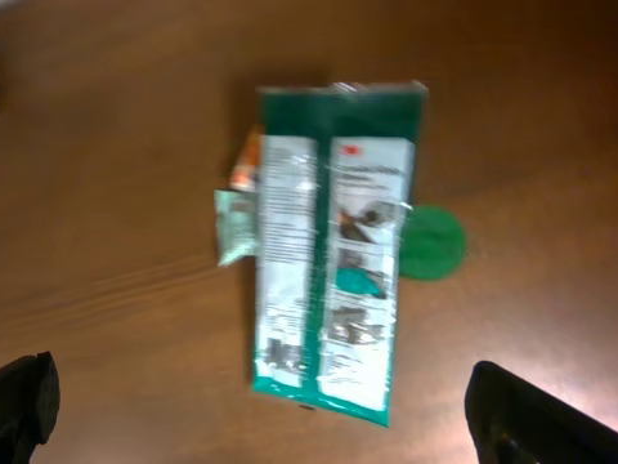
Ignoring sideways offset, the packet at x=339, y=139 is ahead of the fingertips along the gripper's axis by 292 mm.
Seen from the wrist camera, the packet at x=339, y=139 is offset from the fingertips by 75 mm right.
